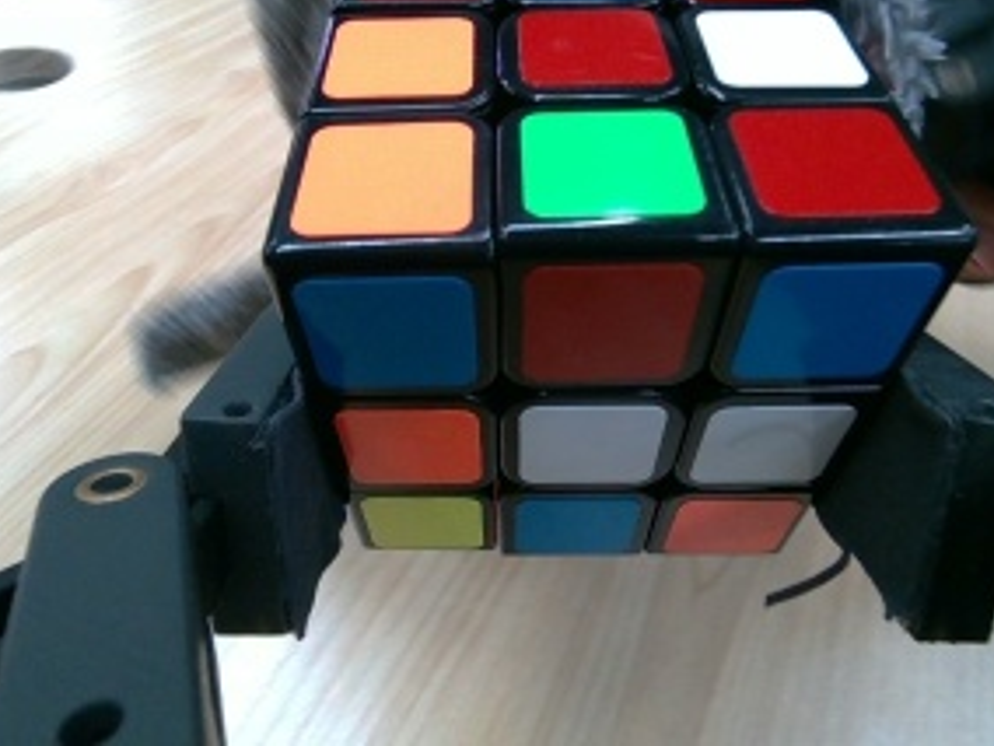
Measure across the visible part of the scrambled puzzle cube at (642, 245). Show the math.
Actual size ~ 6.2 cm
Edges: (267, 245), (971, 245)
Size in pixels = 971 - 267 = 704 px
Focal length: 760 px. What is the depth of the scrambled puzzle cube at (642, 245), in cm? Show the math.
Distance = focal length * actual size / size in pixels = 760 * 6.2 / 704 = 6.7 cm
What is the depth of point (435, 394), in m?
0.081
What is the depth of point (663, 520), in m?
0.099
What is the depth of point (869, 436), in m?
0.086
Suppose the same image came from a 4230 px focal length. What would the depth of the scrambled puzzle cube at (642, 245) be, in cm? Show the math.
Distance = focal length * actual size / size in pixels = 4230 * 6.2 / 704 = 37.3 cm
